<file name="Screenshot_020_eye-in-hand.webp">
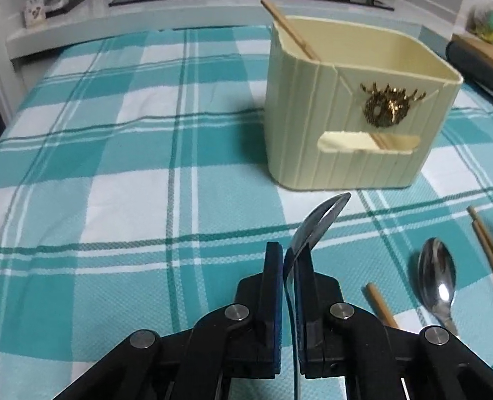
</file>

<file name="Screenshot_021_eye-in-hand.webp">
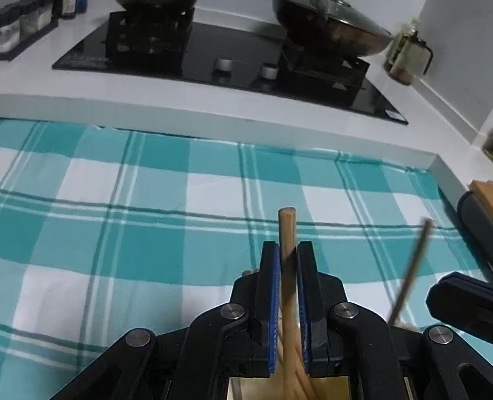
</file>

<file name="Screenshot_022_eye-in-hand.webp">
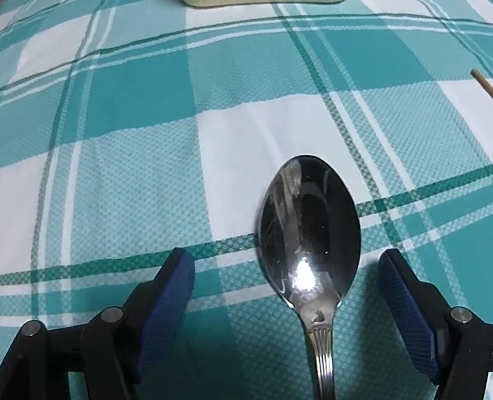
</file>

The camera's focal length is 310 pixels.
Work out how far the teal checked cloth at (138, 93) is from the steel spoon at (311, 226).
138 millimeters

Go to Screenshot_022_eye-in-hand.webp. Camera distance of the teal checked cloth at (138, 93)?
179 millimeters

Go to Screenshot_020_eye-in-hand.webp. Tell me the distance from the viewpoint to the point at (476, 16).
617 millimeters

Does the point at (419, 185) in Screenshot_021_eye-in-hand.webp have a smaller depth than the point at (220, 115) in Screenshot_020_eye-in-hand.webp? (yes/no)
no

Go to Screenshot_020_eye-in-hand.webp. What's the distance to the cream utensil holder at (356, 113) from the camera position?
214 millimeters

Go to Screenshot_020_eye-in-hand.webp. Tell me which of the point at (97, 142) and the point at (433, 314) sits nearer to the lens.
the point at (433, 314)

